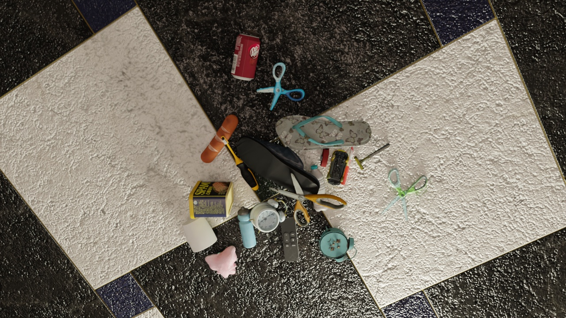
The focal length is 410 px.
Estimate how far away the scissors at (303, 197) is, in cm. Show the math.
Edges: (270, 187), (346, 205)
Physical size parallel to the image plane ≈ 22.4 cm
Size in the image = √((346 - 270)² + (205 - 187)²) = 78 px
Distance = focal length · physical size / size in the image = 410 · 22.4 / 78 = 117.7 cm
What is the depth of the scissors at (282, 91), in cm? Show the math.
Edges: (275, 64), (301, 100)
Physical size parallel to the image plane ≈ 12.5 cm
Size in the image = √((301 - 275)² + (100 - 64)²) = 44 px
Distance = focal length · physical size / size in the image = 410 · 12.5 / 44 = 116.5 cm
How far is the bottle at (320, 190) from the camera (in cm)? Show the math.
Edges: (316, 164), (319, 211)
Physical size parallel to the image plane ≈ 13.7 cm
Size in the image = √((319 - 316)² + (211 - 164)²) = 47 px
Distance = focal length · physical size / size in the image = 410 · 13.7 / 47 = 119.5 cm
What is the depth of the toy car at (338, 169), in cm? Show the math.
Edges: (342, 150), (334, 185)
Physical size parallel to the image plane ≈ 10.4 cm
Size in the image = √((342 - 334)² + (185 - 150)²) = 36 px
Distance = focal length · physical size / size in the image = 410 · 10.4 / 36 = 118.4 cm
